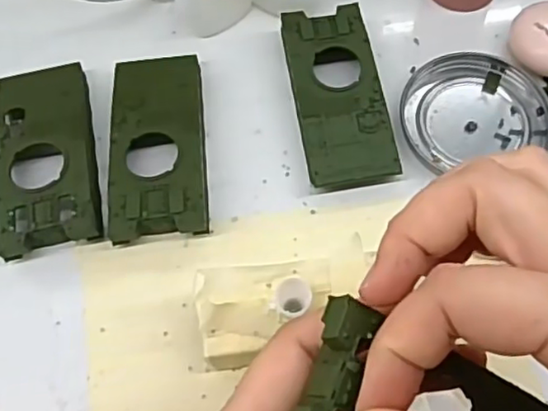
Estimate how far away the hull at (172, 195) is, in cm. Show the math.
Opposite edges: (149, 59), (158, 234)
True size ≈ 9.0 cm
Size in pixels = √((158 - 149)² + (234 - 59)²) = 175 px
Focal length ≈ 630 px
Distance from the camera = focal length · true size / size in pixels = 630 · 9.0 / 175 = 32.4 cm
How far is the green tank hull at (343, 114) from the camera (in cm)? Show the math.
Opposite edges: (323, 16), (358, 187)
True size ≈ 9.4 cm
Size in pixels = √((358 - 323)² + (187 - 16)²) = 175 px
Distance from the camera = focal length · true size / size in pixels = 630 · 9.4 / 175 = 33.8 cm
